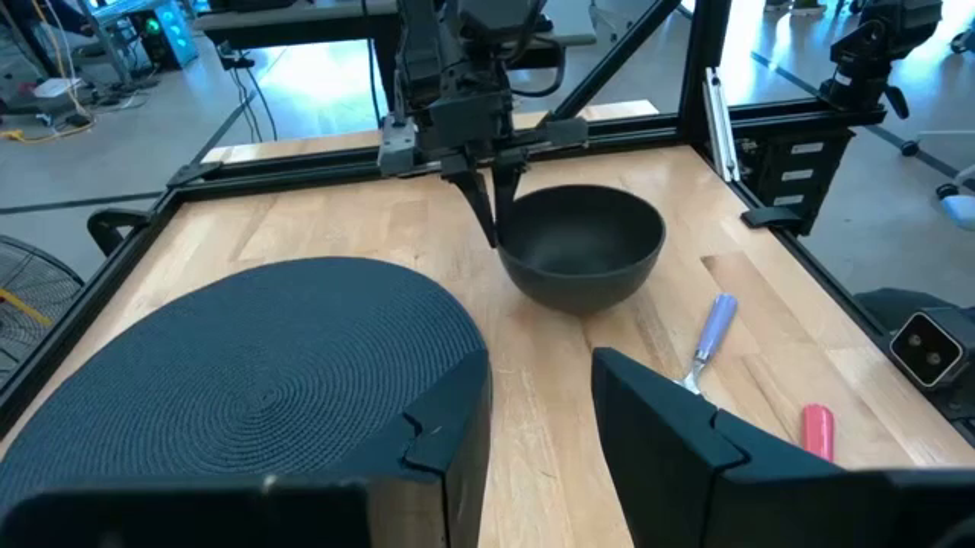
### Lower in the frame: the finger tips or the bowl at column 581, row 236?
the finger tips

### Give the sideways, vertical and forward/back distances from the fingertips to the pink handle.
right: 21.6 centimetres, then down: 15.0 centimetres, then forward: 19.2 centimetres

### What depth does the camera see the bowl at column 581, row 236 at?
48.1 centimetres

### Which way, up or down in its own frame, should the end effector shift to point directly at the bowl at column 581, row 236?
down

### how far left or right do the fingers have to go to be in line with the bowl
right: 7.6 centimetres

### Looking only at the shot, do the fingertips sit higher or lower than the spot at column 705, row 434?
higher

